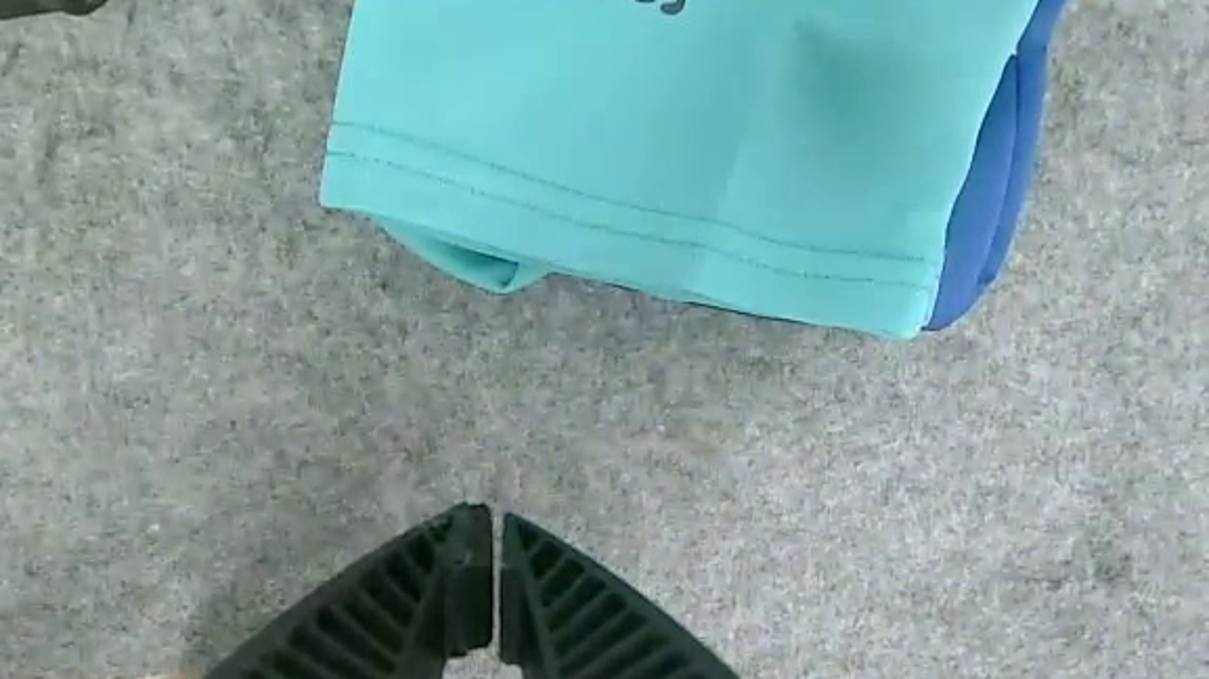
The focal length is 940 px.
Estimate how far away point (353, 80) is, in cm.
19.2
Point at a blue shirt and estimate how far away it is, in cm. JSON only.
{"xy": [1000, 191], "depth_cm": 23.1}
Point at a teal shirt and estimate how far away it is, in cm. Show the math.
Pixel: (707, 110)
Edge pixels: (351, 31), (1040, 110)
Apparent span = sqrt((1040 - 351)^2 + (110 - 31)^2) = 694 px
Physical span: about 16.3 cm
Depth = focal length * physical span / apparent span = 940 * 16.3 / 694 = 22.1 cm
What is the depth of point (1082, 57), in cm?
26.1
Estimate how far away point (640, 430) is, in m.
0.264
